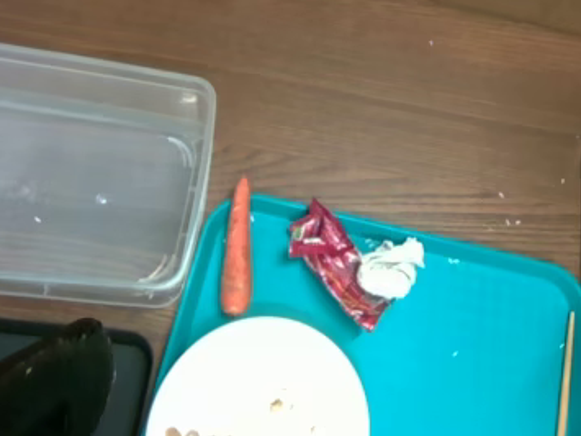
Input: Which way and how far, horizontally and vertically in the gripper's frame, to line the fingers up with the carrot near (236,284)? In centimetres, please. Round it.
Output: Move 12 centimetres left and 24 centimetres down.
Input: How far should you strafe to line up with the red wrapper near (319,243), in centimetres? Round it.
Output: Just about 4 centimetres left.
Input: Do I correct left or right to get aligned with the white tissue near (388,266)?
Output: Right, I think.
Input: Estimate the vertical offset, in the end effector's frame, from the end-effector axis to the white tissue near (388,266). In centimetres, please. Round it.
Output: The gripper should go 25 centimetres down.
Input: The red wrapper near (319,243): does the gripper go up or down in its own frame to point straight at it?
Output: Move the gripper down.
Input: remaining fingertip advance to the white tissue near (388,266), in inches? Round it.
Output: Roughly 14 inches.
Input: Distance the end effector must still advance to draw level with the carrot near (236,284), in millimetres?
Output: Around 311 millimetres to go.
